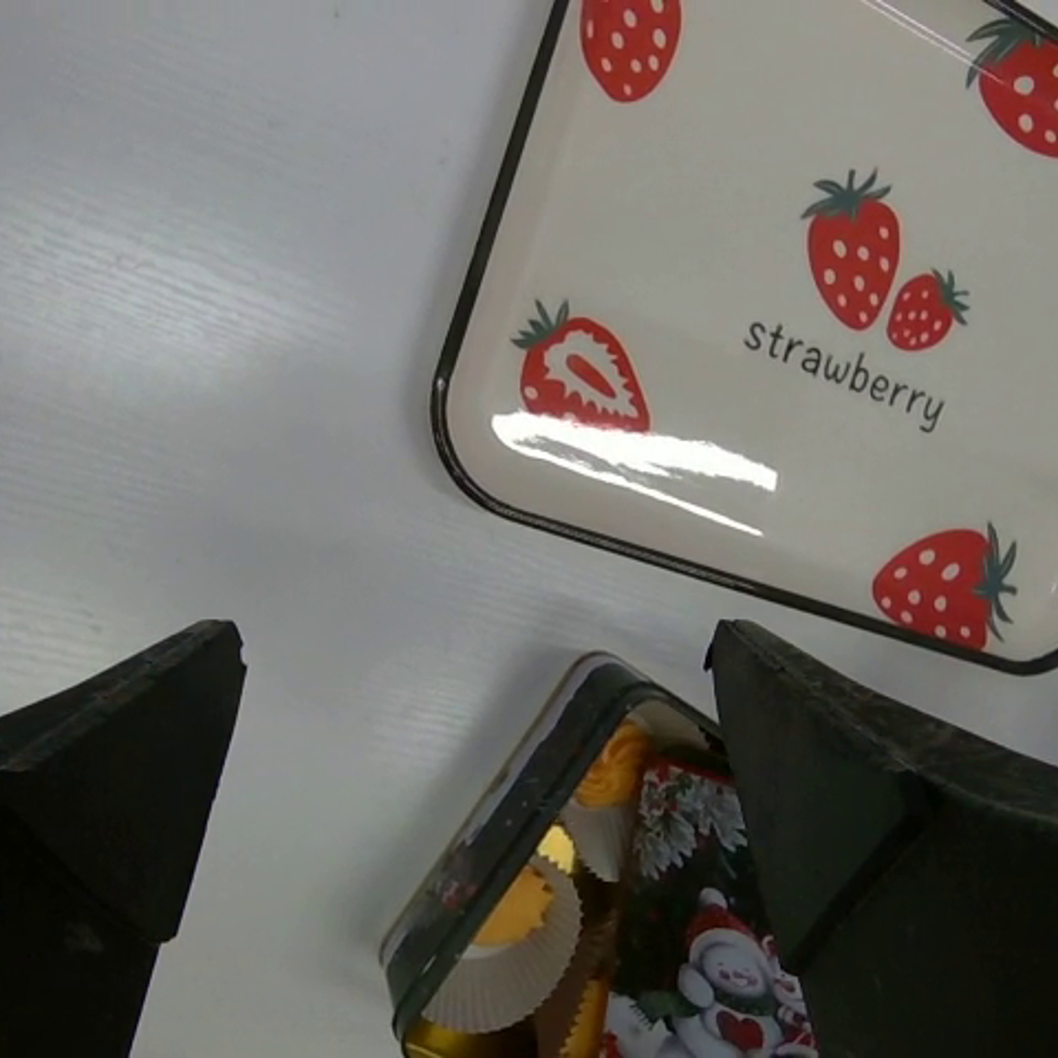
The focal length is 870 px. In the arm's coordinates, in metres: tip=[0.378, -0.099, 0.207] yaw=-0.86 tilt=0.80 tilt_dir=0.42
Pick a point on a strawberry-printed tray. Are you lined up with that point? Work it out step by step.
Strawberry-printed tray: pixel (827, 331)
Going straight down, the gripper lands at: (358, 520)
Error right in the picture ≈ 0.202 m
Error up in the picture ≈ 0.074 m
Picture right, in the arm's axes = (cos(yaw), sin(yaw)) = (cos(-0.86), sin(-0.86)) = (0.652, -0.758)
Picture up, in the arm's axes = (-sin(yaw), cos(yaw)) = (0.758, 0.652)
Move = error right · picture right + error up · picture up = 0.202 · (0.652, -0.758) + 0.074 · (0.758, 0.652) = (0.188, -0.105) m
Goal = tip + move = (0.378, -0.099) + (0.188, -0.105) = (0.566, -0.204) m
Length of the move = √(0.188² + (-0.105)²) = 0.215 m
Lined up (within 0.02 m)? 0.215 ≥ 0.02, so no
